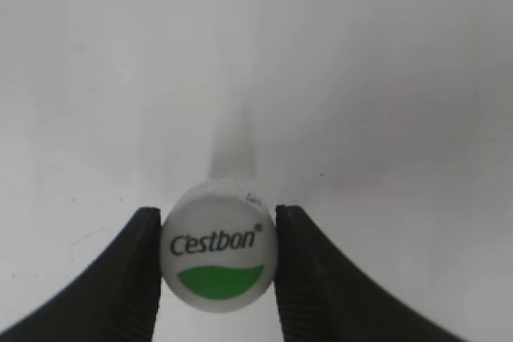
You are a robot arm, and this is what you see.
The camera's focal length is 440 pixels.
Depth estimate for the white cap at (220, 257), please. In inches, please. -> 4.3 inches
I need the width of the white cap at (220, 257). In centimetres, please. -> 2.8 centimetres
